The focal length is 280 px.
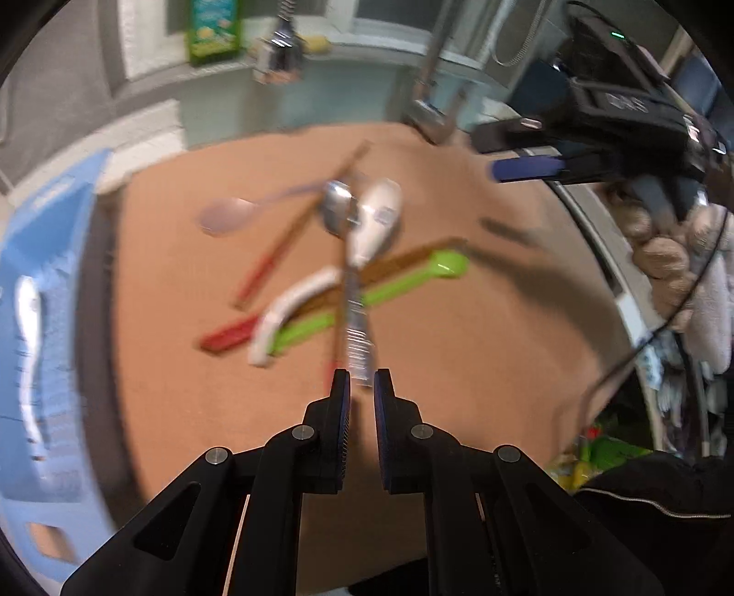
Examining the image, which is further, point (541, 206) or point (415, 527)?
point (541, 206)

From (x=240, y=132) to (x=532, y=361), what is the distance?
421 mm

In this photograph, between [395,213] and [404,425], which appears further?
[395,213]

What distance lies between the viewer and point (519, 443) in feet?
0.555

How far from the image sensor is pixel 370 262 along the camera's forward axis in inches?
8.24

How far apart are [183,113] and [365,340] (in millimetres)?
350

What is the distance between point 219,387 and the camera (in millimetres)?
156

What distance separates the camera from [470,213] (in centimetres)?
26.1

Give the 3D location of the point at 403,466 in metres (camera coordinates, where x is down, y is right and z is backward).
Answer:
(0.045, 0.012, -0.070)

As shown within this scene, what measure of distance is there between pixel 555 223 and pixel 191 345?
41.3 centimetres

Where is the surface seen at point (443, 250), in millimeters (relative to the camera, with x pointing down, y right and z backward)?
(-46, 69, -228)

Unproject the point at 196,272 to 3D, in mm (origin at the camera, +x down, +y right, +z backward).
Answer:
(-24, -125, -186)

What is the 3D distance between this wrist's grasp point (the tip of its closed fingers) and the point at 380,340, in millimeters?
58

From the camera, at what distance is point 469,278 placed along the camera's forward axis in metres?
0.223

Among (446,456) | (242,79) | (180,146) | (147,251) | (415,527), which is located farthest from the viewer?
(180,146)

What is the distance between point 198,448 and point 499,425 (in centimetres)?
20.4

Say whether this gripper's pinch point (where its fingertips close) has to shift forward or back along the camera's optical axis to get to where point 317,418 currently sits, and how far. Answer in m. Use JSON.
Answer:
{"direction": "back", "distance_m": 0.043}

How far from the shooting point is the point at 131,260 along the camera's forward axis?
0.600ft

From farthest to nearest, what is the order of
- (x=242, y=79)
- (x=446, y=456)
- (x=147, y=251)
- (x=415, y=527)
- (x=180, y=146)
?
(x=180, y=146) > (x=242, y=79) > (x=147, y=251) > (x=415, y=527) > (x=446, y=456)

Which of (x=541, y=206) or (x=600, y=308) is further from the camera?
(x=541, y=206)

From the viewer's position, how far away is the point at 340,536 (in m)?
0.127

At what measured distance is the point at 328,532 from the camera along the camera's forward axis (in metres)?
0.128

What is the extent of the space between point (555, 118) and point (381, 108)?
1.101 ft

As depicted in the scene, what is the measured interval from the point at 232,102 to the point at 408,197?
0.841 ft

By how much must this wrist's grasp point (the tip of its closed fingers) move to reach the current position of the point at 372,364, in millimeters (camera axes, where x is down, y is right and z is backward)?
(2, 7, -40)

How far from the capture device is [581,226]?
37.9 cm

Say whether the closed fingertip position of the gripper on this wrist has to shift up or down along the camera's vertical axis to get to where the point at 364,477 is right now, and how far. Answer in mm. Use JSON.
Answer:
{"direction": "down", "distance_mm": 69}
